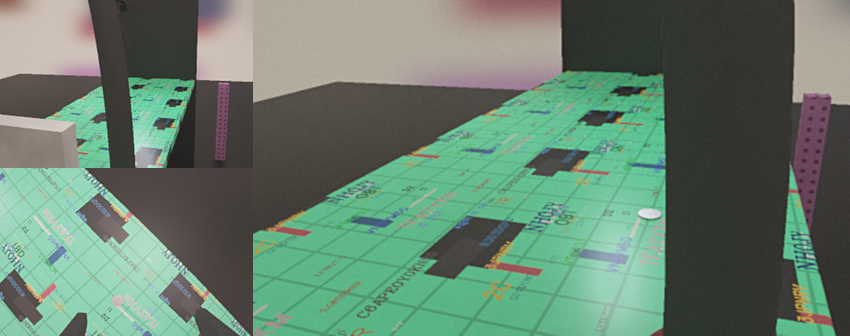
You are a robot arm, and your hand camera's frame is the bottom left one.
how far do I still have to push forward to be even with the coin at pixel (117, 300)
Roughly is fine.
26 cm in the pointing direction.
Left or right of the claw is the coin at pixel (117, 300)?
Left, as far as I can tell.
